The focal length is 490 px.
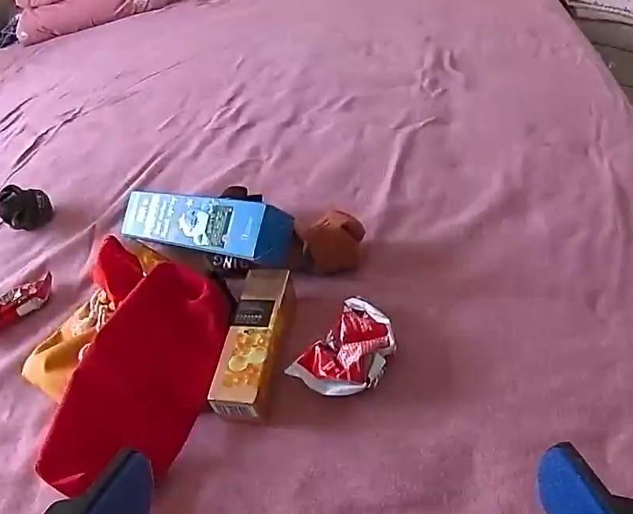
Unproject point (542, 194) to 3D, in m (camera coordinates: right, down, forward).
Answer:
(0.244, -0.073, 0.480)

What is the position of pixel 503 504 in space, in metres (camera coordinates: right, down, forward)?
(0.124, 0.163, 0.273)

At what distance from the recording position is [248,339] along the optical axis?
0.354m

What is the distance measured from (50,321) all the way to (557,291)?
493 mm

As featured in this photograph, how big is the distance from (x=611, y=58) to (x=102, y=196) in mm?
1554

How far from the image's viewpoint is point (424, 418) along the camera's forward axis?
32.6cm

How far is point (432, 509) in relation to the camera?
278mm

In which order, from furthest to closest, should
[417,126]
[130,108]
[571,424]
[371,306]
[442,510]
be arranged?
[130,108]
[417,126]
[371,306]
[571,424]
[442,510]

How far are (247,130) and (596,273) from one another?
1.526 ft

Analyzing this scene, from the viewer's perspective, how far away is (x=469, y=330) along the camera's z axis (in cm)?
37.5

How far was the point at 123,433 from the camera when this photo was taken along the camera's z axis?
1.008 feet

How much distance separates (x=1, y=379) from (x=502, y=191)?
0.551 metres

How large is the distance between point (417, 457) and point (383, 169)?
32.8 cm

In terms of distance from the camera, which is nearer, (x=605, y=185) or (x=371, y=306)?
(x=371, y=306)

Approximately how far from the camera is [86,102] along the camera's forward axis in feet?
2.714

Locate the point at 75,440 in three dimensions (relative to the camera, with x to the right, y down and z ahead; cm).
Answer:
(-17.3, 12.4, 29.2)

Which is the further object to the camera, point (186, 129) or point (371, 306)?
point (186, 129)

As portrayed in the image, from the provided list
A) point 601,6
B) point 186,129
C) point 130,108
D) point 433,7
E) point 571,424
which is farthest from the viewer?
point 601,6

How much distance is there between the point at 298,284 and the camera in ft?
1.414

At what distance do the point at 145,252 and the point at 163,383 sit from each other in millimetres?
166

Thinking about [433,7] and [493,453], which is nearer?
[493,453]

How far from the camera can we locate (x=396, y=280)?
0.419 meters

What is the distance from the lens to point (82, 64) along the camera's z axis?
102.7cm
